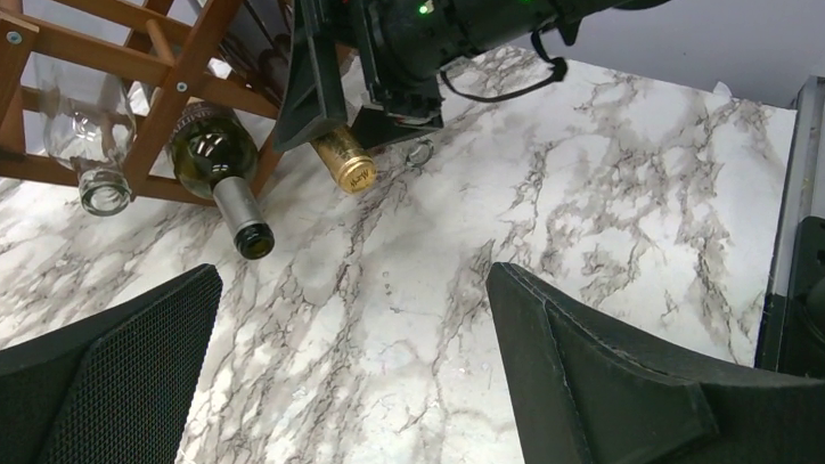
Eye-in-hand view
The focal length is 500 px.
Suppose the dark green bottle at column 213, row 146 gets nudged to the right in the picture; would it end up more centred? Yes
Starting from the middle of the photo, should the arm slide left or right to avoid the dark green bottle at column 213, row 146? Right
